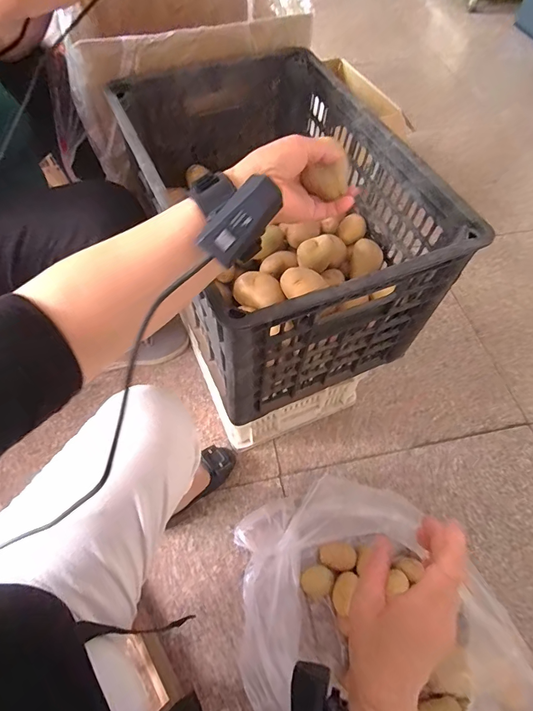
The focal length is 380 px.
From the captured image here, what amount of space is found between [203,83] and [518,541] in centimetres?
107.1

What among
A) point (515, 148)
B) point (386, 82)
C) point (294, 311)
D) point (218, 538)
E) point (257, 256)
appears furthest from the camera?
point (386, 82)

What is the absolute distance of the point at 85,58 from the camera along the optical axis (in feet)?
1.86

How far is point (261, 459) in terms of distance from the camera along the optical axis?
2.782ft

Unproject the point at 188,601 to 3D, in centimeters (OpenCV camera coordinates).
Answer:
(-14.9, 46.9, 71.8)

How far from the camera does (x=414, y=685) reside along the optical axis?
0.895ft

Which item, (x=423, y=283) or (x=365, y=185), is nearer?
(x=423, y=283)

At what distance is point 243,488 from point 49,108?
0.91 m

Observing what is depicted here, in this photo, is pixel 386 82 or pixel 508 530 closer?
pixel 508 530

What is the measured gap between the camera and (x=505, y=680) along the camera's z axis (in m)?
0.59

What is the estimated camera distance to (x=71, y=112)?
2.567 ft

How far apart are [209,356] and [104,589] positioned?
1.218 feet

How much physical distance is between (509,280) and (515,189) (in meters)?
0.48

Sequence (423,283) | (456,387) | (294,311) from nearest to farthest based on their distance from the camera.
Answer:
(294,311) → (423,283) → (456,387)

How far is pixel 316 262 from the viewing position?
1.787ft

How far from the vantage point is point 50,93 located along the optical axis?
77.2 centimetres

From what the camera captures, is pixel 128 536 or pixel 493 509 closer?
pixel 128 536

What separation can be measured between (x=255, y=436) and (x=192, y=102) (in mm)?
644

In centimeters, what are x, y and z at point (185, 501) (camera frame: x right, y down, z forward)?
(-16.0, 28.7, 74.2)

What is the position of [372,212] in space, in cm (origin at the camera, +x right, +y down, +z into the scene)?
(17.2, -23.2, 61.1)

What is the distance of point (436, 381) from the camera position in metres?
0.97

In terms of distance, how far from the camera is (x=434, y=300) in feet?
1.75

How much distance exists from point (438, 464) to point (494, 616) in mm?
298
